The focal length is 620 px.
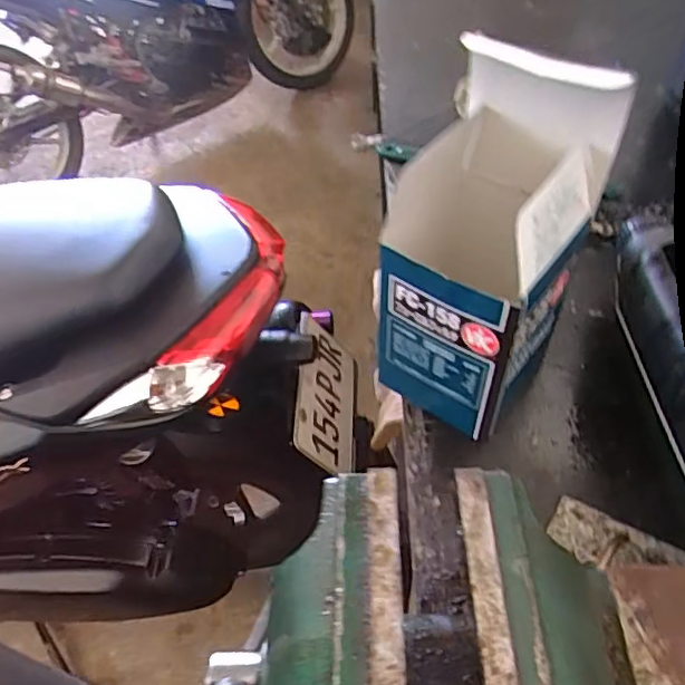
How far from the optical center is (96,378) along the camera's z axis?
2.099 ft

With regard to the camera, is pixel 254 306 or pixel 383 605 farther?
pixel 254 306

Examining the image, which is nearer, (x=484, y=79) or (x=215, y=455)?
(x=484, y=79)

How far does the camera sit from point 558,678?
230mm

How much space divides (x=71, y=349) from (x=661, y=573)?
0.568 meters

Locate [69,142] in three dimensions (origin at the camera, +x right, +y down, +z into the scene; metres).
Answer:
(-1.027, -0.754, 2.338)

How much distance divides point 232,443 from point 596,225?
1.739 ft

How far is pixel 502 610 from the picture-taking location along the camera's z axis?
242mm

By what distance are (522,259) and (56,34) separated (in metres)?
2.534

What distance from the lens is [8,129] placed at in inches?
87.42

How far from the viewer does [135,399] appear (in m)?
0.651

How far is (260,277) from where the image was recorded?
28.22 inches

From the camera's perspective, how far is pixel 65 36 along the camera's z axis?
90.72 inches

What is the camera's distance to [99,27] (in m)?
2.369

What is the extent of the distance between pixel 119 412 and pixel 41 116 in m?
1.990

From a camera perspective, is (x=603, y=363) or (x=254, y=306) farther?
(x=254, y=306)

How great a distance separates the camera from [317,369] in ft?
3.064

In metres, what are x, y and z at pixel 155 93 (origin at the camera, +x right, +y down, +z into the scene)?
(-0.779, -1.040, 2.591)

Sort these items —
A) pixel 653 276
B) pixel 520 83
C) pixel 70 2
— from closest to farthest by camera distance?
pixel 520 83 < pixel 653 276 < pixel 70 2

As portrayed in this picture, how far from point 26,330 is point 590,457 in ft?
1.870

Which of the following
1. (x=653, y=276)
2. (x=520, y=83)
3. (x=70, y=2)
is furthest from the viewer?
(x=70, y=2)

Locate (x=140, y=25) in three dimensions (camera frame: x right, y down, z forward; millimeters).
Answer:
(-832, -1304, 2552)

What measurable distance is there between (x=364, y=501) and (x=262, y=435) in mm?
593
